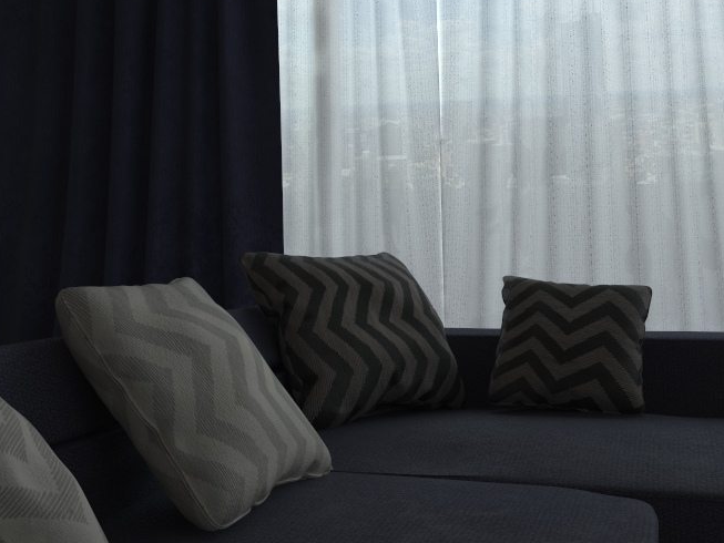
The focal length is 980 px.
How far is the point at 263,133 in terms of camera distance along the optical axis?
3.67 metres

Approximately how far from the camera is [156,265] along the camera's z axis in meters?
3.75

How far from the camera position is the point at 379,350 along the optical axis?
2.54 meters

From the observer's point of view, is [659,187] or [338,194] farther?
[338,194]

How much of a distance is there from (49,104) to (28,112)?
13cm

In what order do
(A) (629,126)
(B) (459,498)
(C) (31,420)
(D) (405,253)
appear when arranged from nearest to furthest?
(C) (31,420), (B) (459,498), (A) (629,126), (D) (405,253)

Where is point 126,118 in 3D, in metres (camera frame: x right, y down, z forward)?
(-0.92, -0.60, 3.78)

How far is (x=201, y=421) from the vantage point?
1.62 m

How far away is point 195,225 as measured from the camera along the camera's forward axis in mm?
3730

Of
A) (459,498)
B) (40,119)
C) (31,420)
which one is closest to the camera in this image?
(31,420)

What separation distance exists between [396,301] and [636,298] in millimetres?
645

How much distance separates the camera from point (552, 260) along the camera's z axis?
3385 millimetres

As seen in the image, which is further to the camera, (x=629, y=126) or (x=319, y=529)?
(x=629, y=126)

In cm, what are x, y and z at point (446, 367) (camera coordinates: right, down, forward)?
(23, 25, 269)

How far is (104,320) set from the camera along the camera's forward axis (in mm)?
1624

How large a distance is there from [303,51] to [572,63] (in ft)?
3.35

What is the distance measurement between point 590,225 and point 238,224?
1.28 meters

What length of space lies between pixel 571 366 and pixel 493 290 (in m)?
0.92

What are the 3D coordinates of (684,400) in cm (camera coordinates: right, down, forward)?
(85, 34, 269)

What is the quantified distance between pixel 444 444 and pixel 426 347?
0.48 metres

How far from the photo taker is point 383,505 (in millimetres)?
1715

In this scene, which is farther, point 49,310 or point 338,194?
point 49,310

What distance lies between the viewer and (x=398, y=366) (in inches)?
101
